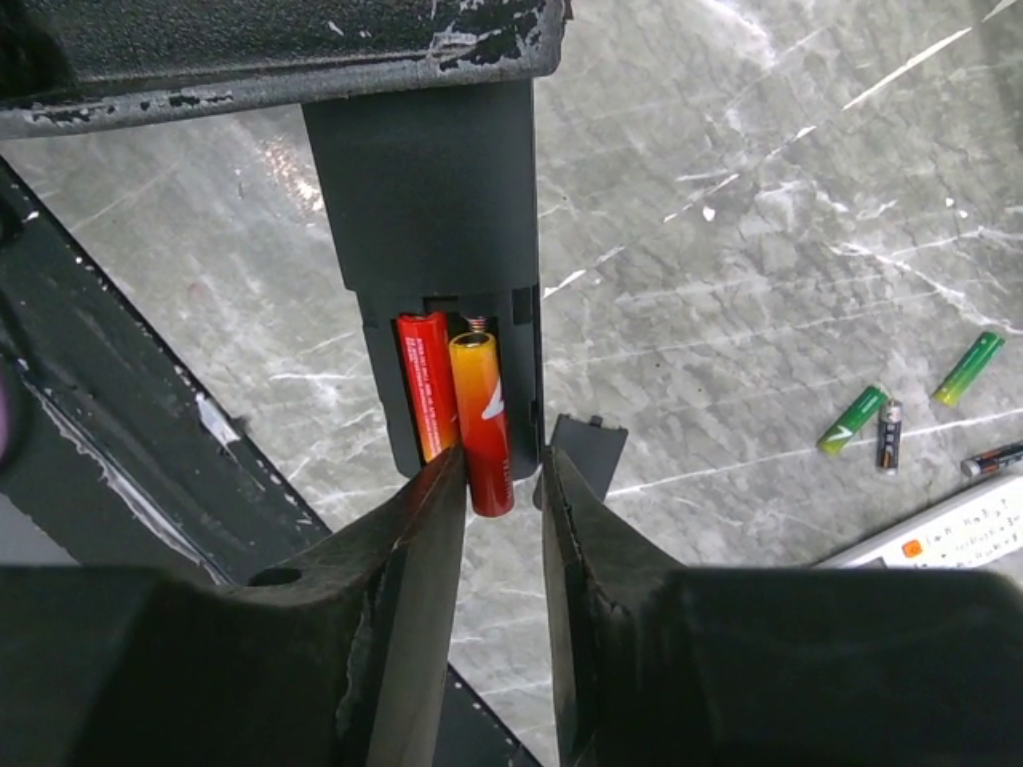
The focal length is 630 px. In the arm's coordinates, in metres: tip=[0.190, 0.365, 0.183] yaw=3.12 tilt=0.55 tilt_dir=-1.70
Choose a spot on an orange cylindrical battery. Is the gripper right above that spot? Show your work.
Orange cylindrical battery: pixel (483, 416)
Where the gripper would land: (500, 457)
Offset right in the picture ≈ -0.003 m
Offset up in the picture ≈ 0.015 m
Picture right, in the arm's axes = (cos(yaw), sin(yaw)) = (cos(3.12), sin(3.12)) = (-1.000, 0.022)
Picture up, in the arm's axes = (-sin(yaw), cos(yaw)) = (-0.022, -1.000)
Move = offset right · picture right + offset up · picture up = -0.003 · (-1.000, 0.022) + 0.015 · (-0.022, -1.000) = (0.003, -0.015) m
New position = tip + move = (0.190, 0.365) + (0.003, -0.015) = (0.193, 0.350) m
Length of the move = √(0.003² + (-0.015)²) = 0.015 m
Lined up (within 0.02 m)? 0.015 < 0.02, so yes
